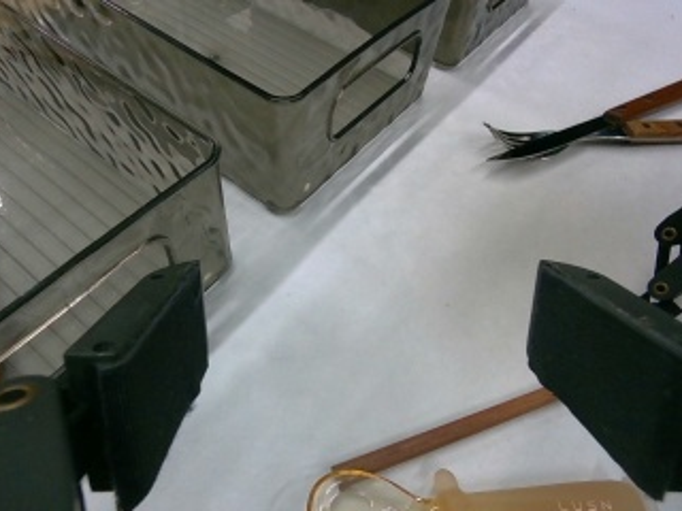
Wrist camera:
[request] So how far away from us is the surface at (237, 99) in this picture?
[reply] It's about 20.1 cm away.
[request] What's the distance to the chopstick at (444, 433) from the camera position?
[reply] 19.4 cm or so.
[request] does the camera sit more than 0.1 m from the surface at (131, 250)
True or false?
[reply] true
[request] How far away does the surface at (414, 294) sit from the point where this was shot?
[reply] 23.1 cm or so.
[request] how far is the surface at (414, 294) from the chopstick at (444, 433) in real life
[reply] They're about 6.7 cm apart.
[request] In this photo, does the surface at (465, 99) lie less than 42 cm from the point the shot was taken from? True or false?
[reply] true
